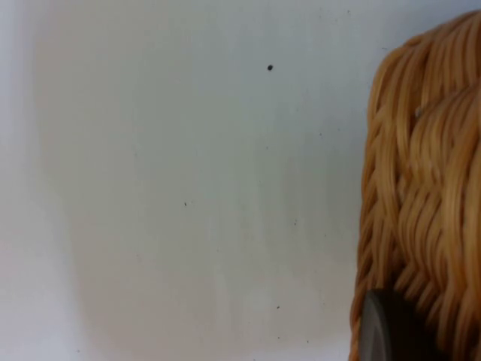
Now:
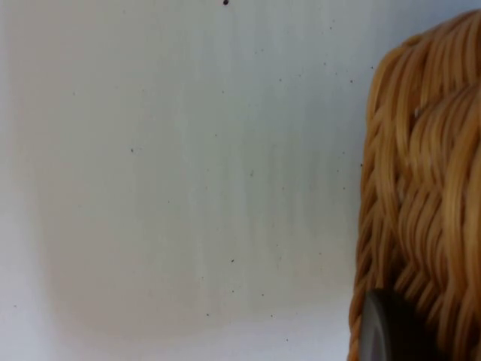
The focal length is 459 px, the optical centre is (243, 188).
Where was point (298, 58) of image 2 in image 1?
[340, 116]
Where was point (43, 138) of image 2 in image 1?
[108, 196]
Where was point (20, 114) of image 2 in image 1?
[89, 176]
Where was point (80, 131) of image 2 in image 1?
[141, 190]
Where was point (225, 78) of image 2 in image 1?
[271, 137]
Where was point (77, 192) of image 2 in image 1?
[137, 246]
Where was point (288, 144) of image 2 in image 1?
[331, 196]
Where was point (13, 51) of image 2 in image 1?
[85, 120]
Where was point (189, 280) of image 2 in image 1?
[237, 329]
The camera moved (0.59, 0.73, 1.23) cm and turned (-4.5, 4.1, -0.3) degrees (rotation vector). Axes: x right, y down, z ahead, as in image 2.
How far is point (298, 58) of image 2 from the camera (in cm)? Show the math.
Match in image 1: (340, 116)
Lens distortion: small
With the camera's turn undone = (340, 116) rotated by (4.5, -4.1, 0.3) degrees = (308, 80)
Disparity in y = 80 - 58 = 22 px
Pixels from centre = 80 - 188 = -108 px
Depth = (focal length × move down - pixels from centre × move ahead) / disparity = (459 × 0.73 - (-108) × 1.23) / 22 = (335.07 - (-132.84)) / 22 = 467.91 / 22 = 21.3 cm
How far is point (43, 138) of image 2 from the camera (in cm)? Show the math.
Match in image 1: (108, 196)
Lens distortion: small
With the camera's turn undone = (108, 196) rotated by (4.5, -4.1, 0.3) degrees = (71, 159)
Disparity in x = 71 - 43 = 28 px
Pixels from centre = 71 - 243 = -172 px
Depth = (focal length × move right - pixels from centre × move ahead) / disparity = (459 × 0.59 - (-172) × 1.23) / 28 = (270.81 - (-211.56)) / 28 = 482.37 / 28 = 17.2 cm
